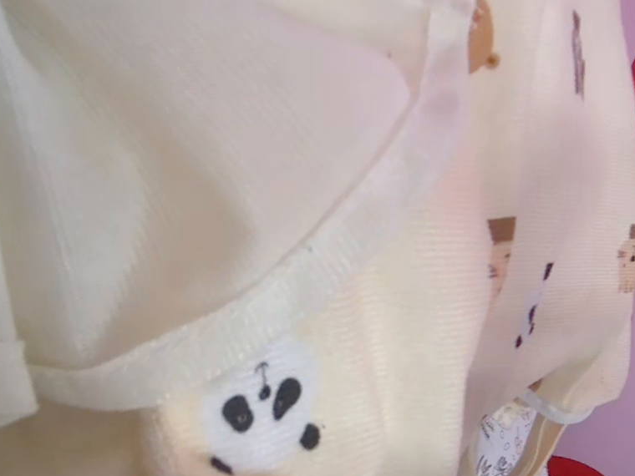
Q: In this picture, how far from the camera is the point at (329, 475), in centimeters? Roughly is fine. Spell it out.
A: eleven centimetres
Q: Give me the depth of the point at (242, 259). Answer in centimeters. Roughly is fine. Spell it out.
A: nine centimetres
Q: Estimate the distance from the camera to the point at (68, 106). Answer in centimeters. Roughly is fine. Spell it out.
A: nine centimetres
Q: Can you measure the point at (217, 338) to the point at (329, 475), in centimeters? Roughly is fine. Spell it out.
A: four centimetres
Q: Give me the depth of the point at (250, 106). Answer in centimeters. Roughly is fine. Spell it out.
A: ten centimetres
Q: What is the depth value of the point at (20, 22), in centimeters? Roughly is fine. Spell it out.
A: ten centimetres
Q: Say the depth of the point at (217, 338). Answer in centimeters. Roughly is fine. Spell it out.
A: nine centimetres
